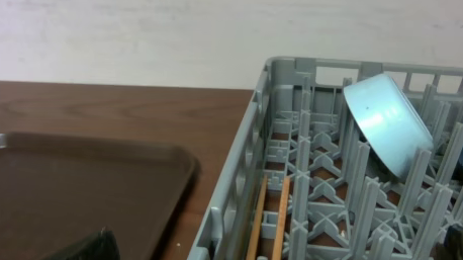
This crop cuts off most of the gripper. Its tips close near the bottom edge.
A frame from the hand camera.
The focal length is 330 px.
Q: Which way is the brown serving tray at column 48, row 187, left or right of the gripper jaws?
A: Left.
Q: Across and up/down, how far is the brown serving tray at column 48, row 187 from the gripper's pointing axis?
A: Left by 9.8 inches, down by 5.1 inches.
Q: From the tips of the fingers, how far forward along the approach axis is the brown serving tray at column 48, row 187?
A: 9.0 inches.
